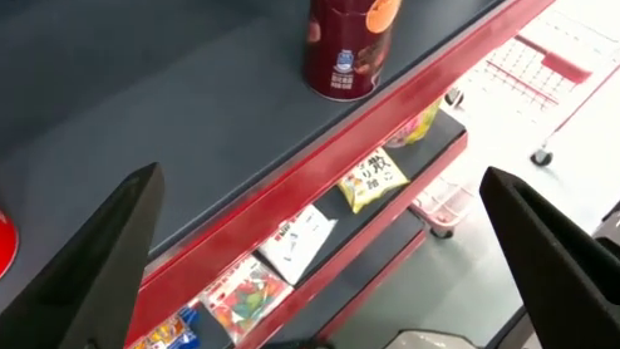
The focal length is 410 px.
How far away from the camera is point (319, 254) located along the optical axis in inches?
27.86

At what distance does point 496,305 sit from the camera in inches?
49.82

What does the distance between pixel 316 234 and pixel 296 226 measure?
3.9 centimetres

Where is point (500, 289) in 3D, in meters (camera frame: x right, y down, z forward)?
(0.591, 0.362, 1.294)

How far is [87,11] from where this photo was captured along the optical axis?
384 mm

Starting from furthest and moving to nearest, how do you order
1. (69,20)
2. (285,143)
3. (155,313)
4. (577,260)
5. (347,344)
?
(347,344) → (69,20) → (285,143) → (155,313) → (577,260)

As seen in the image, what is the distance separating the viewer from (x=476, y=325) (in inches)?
48.09

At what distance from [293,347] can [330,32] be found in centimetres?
87.5

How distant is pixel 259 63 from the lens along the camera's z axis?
359mm

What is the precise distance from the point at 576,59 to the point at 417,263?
2.453ft

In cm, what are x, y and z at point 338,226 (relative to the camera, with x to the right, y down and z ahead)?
(4.7, 9.5, 73.7)

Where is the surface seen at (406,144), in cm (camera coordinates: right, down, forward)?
(19.2, -5.8, 85.4)

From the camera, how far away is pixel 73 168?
0.29 metres

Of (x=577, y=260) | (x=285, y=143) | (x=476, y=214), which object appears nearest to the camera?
(x=577, y=260)

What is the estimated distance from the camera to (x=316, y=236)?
70.7cm

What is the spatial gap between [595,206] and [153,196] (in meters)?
1.74

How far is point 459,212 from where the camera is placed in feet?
4.15

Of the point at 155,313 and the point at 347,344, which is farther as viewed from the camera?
the point at 347,344

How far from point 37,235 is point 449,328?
1.19m

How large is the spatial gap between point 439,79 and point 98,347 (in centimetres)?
37.3

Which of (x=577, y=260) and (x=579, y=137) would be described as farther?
(x=579, y=137)

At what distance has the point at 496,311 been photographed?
125.4 centimetres

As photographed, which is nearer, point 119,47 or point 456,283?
point 119,47
